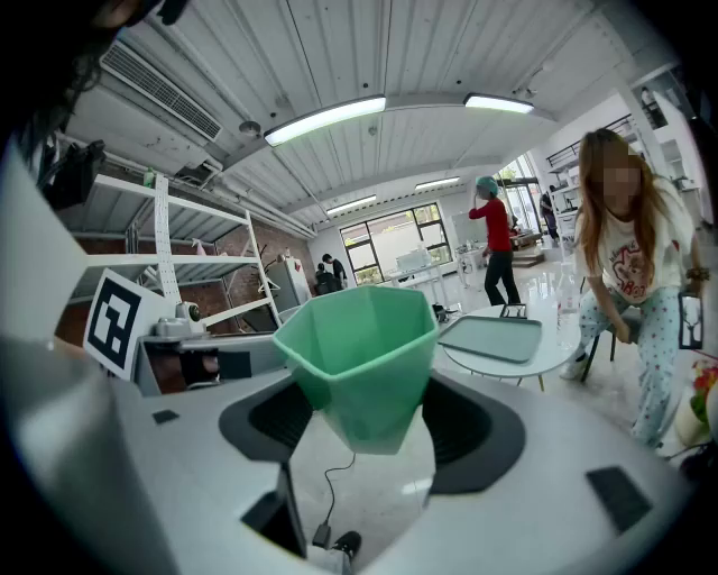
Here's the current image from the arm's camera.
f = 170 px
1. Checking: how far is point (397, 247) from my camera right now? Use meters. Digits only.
4.94
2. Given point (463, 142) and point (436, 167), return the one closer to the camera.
point (463, 142)
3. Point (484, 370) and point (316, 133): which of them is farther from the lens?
point (316, 133)
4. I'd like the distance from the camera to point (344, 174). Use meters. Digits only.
2.93
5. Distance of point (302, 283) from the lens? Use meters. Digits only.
2.68
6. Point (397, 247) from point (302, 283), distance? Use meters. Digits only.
3.22
